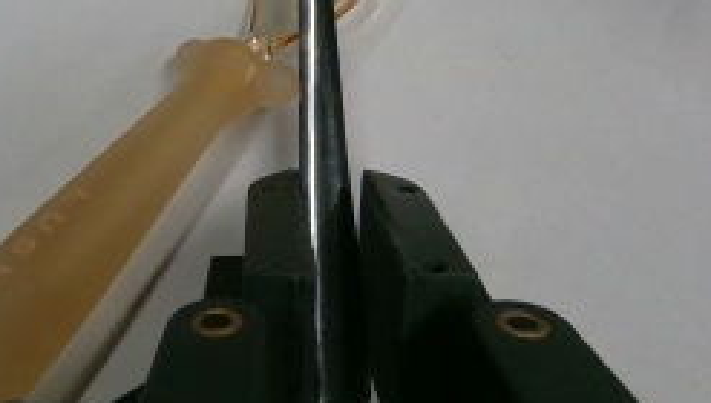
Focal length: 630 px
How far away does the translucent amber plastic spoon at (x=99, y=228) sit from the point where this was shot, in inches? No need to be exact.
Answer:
4
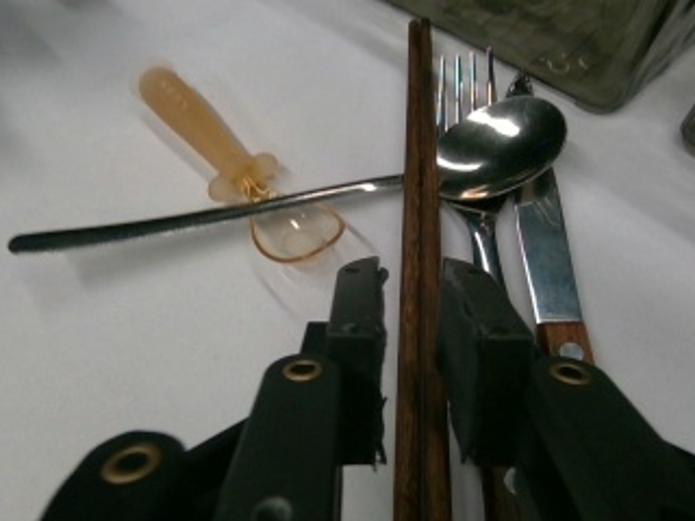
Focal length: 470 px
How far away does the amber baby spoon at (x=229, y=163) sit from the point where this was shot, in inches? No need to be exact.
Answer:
7
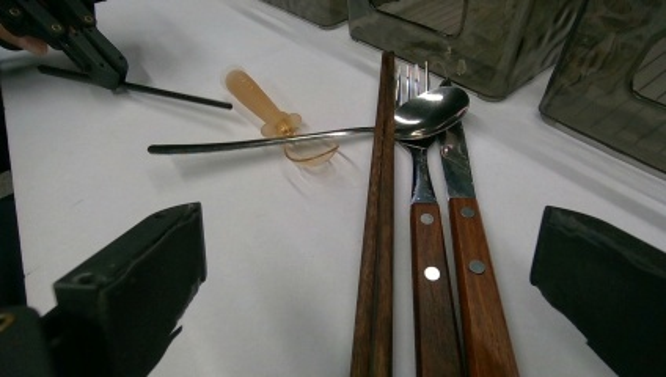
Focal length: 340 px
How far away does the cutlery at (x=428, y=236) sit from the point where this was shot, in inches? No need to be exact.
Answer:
6
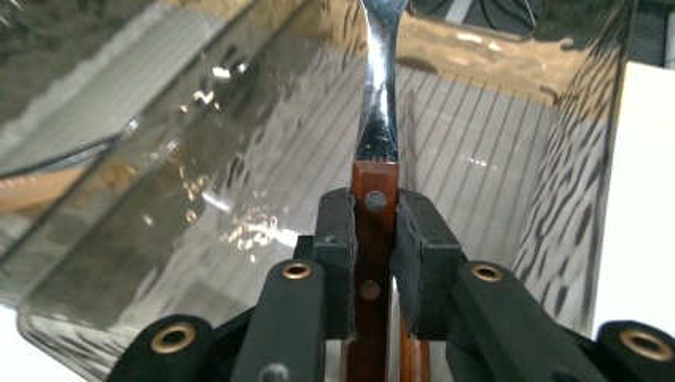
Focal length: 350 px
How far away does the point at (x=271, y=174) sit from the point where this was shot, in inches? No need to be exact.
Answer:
8
